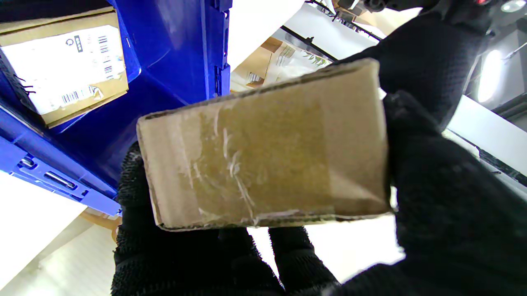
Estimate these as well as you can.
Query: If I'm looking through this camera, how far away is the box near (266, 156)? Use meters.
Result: 0.075
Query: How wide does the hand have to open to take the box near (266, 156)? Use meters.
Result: 0.047
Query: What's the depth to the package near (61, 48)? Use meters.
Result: 0.208
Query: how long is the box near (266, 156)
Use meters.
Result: 0.089
